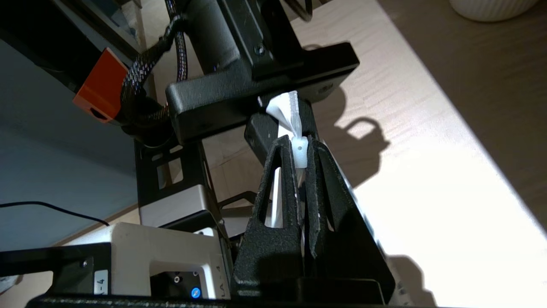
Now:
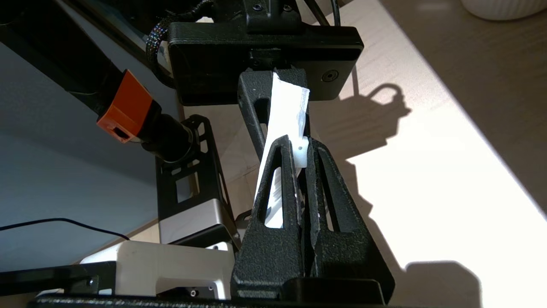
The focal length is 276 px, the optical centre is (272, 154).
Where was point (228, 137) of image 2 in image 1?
hidden
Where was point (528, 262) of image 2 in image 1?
[504, 235]
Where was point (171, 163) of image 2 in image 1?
[152, 148]
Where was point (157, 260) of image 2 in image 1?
[150, 243]
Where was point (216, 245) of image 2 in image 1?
[201, 231]
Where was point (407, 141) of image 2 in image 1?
[399, 129]
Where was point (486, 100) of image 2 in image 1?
[470, 93]
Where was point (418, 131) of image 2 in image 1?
[409, 120]
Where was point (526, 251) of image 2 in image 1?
[503, 226]
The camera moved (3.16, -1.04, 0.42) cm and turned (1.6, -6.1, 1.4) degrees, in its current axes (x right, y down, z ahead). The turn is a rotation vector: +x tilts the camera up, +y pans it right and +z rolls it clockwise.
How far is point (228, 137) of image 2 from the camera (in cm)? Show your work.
Match in image 1: hidden, so can't triangulate
Depth by eye ≈ 156.4 cm
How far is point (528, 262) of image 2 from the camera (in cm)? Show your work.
Match in image 1: (504, 235)
Lens distortion: small
With the camera's turn undone = (504, 235) rotated by (-1.6, 6.1, -1.4) degrees = (564, 246)
Shift in x = 564 - 528 = 36 px
Pixels from centre = 564 - 272 = 292 px
Depth = (focal length · move right - pixels from centre · move ahead) / shift = (276 · 3.16 - 292 · 0.42) / 36 = (872.16 - 122.64) / 36 = 749.52 / 36 = 20.8 cm
